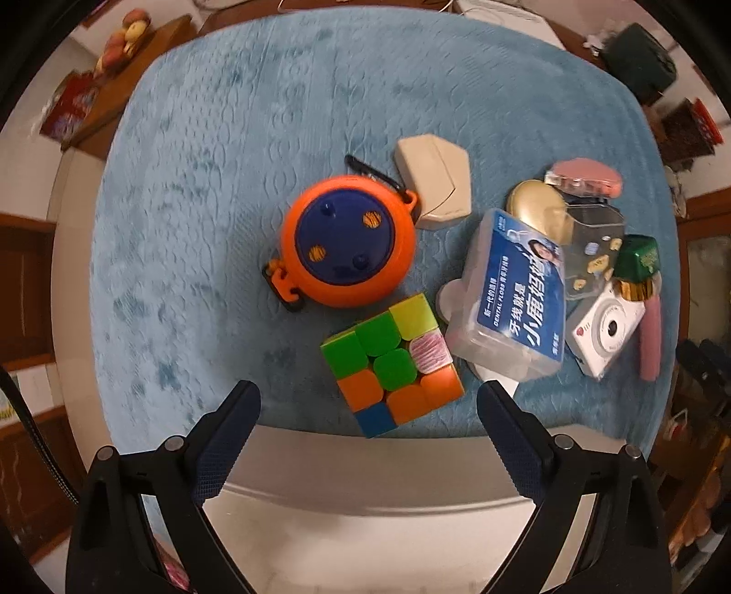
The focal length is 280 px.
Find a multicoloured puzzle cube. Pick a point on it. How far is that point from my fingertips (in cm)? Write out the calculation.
Where the fingertips would meet: pixel (366, 379), depth ≈ 13.1 cm
Multicoloured puzzle cube: pixel (394, 372), depth ≈ 12.6 cm
Forward = object depth - fingertip depth = 12.6 - 13.1 = -0.5 cm
Right of the fingertips ≈ 1.3 cm
Down from the fingertips ≈ -0.4 cm
Straight-line distance = √(forward² + right² + down²) = √((-0.5)² + 1.3² + (-0.4)²) = 1.4 cm
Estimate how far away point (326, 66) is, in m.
0.169
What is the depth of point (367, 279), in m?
0.145
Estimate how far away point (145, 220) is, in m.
0.179
